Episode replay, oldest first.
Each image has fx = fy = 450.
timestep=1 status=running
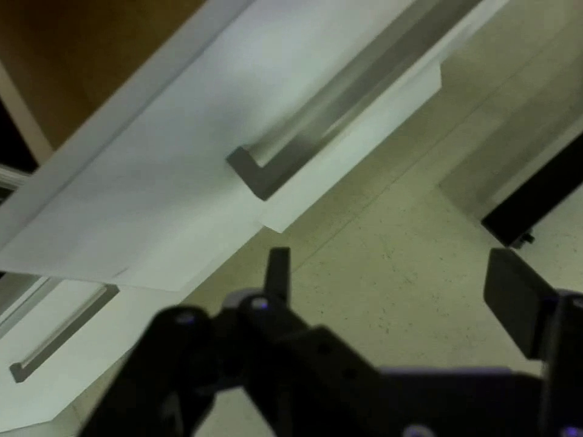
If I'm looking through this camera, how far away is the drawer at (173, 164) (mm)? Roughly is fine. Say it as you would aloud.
Two hundred thirty-seven millimetres

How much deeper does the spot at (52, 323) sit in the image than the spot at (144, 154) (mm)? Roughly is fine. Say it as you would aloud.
Five hundred thirty-seven millimetres

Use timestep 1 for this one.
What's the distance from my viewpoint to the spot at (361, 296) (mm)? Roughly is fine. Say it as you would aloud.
Eight hundred sixty-five millimetres

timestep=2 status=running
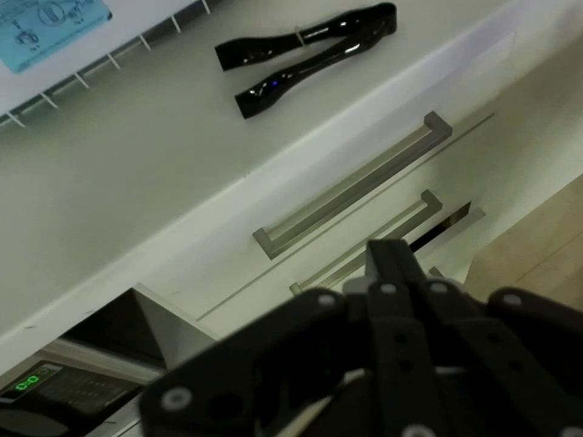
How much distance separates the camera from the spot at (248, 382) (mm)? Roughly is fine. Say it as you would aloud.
Ninety-two millimetres

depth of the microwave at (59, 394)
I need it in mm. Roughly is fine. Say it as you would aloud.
Five hundred sixty-two millimetres

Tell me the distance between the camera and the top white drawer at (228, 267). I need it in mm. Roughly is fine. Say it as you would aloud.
Four hundred eighty-seven millimetres

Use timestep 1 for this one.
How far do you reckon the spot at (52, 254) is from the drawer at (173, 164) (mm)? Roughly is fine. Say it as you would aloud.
Seventy-seven millimetres

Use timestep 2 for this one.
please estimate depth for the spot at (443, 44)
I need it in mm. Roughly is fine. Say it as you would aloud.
Three hundred eighty millimetres

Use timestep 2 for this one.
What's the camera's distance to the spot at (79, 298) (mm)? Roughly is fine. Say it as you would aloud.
Three hundred sixty-five millimetres

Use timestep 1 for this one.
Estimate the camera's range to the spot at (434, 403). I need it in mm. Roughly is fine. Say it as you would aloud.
Eighty-five millimetres

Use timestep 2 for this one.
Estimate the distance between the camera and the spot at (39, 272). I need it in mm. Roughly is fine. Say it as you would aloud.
Three hundred fifty-eight millimetres

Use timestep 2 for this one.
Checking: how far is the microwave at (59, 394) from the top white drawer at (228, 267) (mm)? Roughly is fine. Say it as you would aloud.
Two hundred eighty-five millimetres

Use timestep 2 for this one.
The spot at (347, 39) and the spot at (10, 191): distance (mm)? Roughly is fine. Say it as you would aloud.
Three hundred twenty-five millimetres

